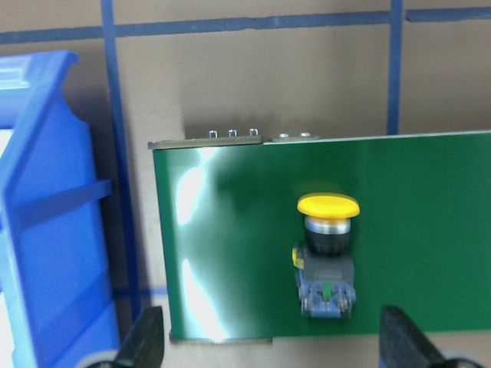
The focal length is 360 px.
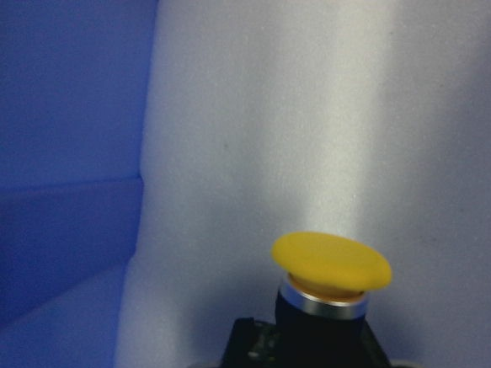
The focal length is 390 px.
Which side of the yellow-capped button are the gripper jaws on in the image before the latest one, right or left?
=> Left
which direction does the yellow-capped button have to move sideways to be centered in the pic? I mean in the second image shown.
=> Left
